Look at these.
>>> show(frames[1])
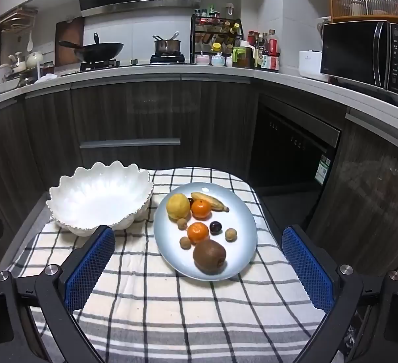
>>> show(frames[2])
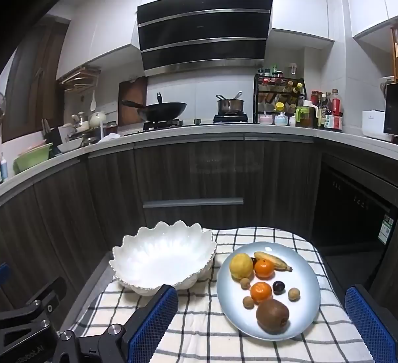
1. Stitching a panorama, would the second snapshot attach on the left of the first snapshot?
Yes.
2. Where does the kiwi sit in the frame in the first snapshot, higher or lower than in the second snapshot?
Higher.
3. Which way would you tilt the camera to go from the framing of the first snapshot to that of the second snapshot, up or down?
Up.
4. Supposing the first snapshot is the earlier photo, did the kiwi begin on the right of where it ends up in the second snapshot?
No.
